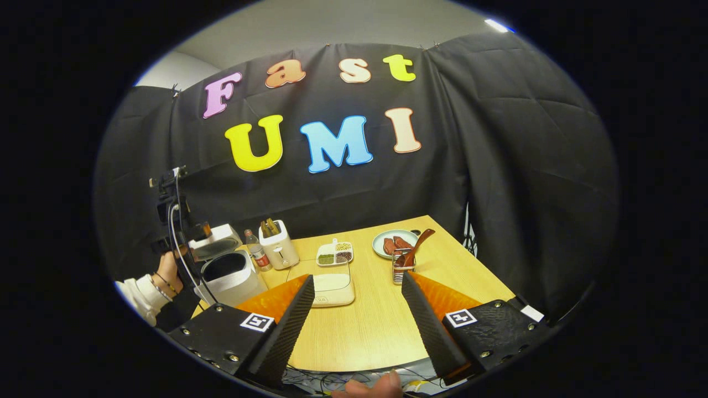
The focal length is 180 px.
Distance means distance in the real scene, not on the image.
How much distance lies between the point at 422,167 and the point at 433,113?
1.327 feet

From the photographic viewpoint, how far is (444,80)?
0.761 metres

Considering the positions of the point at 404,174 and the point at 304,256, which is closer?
the point at 304,256

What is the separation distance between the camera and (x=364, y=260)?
676 millimetres

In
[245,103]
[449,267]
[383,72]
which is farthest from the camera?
[383,72]

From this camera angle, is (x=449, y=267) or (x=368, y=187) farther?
(x=368, y=187)

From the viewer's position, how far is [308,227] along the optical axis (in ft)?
3.209

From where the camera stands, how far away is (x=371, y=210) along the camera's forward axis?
1016 mm

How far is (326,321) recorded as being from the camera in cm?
39.9

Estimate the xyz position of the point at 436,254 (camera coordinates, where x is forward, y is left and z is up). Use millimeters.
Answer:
(622, -325, -234)

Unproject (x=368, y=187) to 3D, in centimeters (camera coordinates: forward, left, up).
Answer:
(97.1, -7.8, 9.6)

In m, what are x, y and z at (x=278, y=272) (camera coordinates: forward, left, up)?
(0.651, 0.323, -0.339)

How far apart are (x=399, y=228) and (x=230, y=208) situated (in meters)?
0.941

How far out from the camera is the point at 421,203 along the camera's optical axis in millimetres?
1016

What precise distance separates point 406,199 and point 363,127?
1.703 ft

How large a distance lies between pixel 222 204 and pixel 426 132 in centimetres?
128.0

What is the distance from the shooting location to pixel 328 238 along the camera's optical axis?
88.4cm

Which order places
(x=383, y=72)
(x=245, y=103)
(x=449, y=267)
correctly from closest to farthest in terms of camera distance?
1. (x=449, y=267)
2. (x=245, y=103)
3. (x=383, y=72)

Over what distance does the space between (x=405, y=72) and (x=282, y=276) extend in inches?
55.89

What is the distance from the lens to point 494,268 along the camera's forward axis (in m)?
0.703

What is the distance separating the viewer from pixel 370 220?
103.3 centimetres

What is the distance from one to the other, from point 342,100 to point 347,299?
1006 millimetres

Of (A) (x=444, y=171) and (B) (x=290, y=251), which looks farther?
(A) (x=444, y=171)
